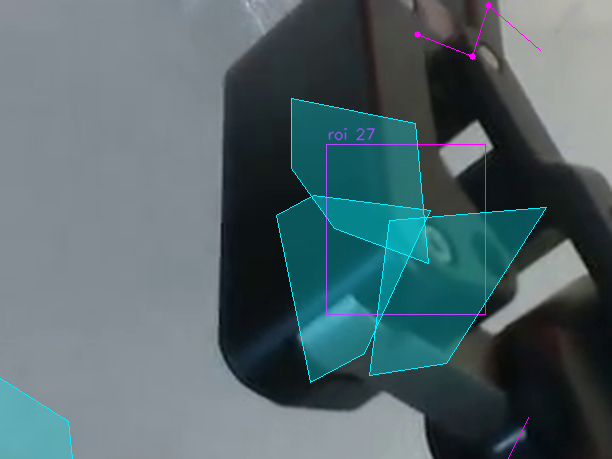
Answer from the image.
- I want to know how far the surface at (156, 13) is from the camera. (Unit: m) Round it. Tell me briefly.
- 0.47 metres from the camera.
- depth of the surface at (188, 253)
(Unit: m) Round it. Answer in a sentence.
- That's 0.55 metres.
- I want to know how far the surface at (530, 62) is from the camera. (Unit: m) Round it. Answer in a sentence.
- Its depth is about 0.47 metres.
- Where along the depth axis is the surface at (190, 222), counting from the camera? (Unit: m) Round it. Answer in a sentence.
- The depth is 0.53 metres.
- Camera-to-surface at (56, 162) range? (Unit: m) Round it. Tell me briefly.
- About 0.52 metres.
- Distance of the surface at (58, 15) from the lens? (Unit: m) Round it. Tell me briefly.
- Maybe 0.47 metres.
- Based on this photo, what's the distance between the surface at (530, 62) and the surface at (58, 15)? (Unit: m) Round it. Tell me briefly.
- Approximately 0.17 metres.
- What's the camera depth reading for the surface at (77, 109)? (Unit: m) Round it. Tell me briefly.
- Looks like 0.50 metres.
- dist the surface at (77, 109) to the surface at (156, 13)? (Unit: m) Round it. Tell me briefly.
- Just about 0.05 metres.
